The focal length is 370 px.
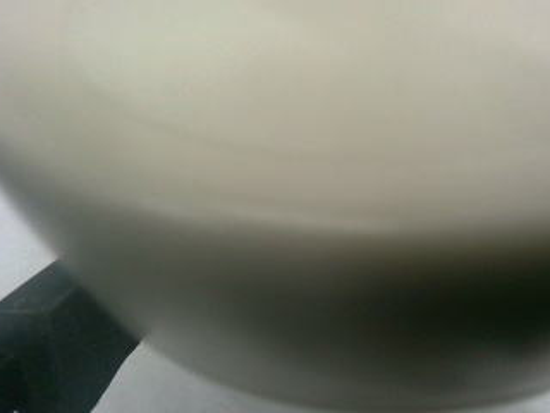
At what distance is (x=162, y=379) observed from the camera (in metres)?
0.12

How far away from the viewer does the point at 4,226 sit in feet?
0.57

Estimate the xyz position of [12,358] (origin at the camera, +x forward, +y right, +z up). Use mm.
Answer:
(58, -38, -22)

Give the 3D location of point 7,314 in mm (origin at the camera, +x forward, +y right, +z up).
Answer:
(56, -37, -15)

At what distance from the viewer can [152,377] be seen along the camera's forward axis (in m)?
0.12

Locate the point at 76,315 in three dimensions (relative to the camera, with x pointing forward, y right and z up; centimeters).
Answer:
(6.2, -3.1, -1.7)

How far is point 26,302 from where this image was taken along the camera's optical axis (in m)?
0.06

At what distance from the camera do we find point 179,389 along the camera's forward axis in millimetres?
120

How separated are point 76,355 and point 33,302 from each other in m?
0.01

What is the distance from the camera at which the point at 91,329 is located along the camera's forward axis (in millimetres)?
65

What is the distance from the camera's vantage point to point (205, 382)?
111 mm

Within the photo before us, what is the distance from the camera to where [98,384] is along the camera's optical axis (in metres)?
0.07

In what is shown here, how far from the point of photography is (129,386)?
0.406ft
